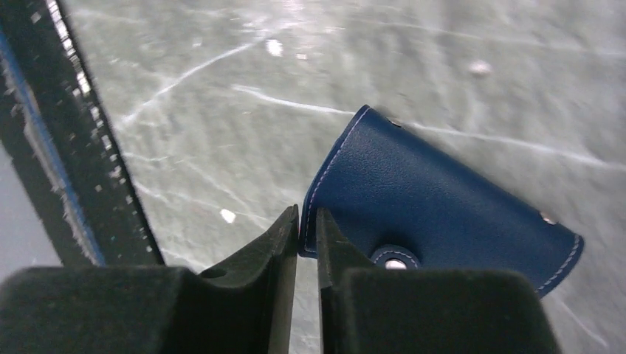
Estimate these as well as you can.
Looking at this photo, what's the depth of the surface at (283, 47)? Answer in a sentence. Seen from the camera, the surface at (283, 47) lies at a depth of 6.2in.
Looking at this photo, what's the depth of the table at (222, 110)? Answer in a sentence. Seen from the camera, the table at (222, 110) lies at a depth of 7.1in.
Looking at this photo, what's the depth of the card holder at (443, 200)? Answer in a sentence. Seen from the camera, the card holder at (443, 200) lies at a depth of 5.6in.
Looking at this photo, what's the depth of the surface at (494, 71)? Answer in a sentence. Seen from the camera, the surface at (494, 71) lies at a depth of 5.2in.
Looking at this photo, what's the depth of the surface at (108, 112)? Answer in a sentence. Seen from the camera, the surface at (108, 112) lies at a depth of 8.4in.
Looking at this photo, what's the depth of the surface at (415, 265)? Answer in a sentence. Seen from the camera, the surface at (415, 265) lies at a depth of 5.9in.
